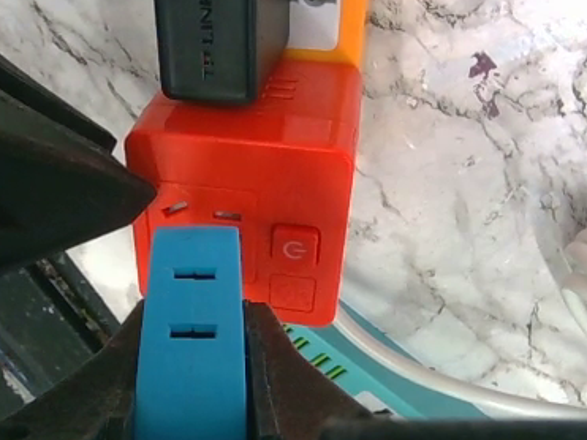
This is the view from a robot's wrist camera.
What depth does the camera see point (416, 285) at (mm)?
280 mm.
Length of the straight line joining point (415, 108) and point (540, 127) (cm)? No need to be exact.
4 cm.
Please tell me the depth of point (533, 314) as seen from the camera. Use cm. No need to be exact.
28 cm.
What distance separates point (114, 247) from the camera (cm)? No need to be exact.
30 cm.
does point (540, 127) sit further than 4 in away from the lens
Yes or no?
Yes.
